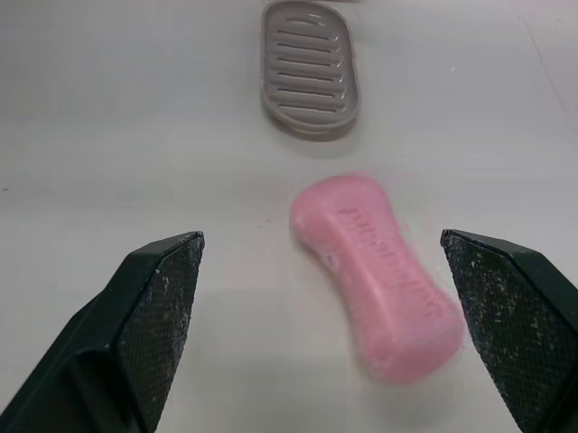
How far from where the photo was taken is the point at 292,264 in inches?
6.24

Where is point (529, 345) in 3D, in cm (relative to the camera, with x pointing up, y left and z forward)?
(-2.4, -4.5, 6.5)

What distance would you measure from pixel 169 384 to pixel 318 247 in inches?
3.72

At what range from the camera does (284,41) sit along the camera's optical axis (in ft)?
0.750

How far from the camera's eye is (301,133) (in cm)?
20.1

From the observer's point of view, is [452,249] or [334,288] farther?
[334,288]

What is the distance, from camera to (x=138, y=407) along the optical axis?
0.203ft

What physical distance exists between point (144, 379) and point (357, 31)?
270 millimetres

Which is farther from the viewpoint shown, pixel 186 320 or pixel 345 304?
pixel 345 304

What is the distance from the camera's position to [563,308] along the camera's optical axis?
0.197 ft

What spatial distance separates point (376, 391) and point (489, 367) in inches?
2.62

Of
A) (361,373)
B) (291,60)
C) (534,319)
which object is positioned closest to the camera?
(534,319)

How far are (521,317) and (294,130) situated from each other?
157 mm

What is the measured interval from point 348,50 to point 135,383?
23.5 cm

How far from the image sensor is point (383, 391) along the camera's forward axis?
5.32 inches

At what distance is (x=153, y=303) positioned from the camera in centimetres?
6.7

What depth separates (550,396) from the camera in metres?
0.061

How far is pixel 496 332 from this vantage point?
7.5 cm

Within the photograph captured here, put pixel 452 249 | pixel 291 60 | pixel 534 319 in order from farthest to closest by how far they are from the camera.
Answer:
pixel 291 60 > pixel 452 249 > pixel 534 319

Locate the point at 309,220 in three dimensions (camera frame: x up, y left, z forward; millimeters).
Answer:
(-1, -8, 160)

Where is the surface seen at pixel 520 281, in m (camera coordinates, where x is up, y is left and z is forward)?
(-0.013, -0.045, 0.068)

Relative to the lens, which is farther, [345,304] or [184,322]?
[345,304]
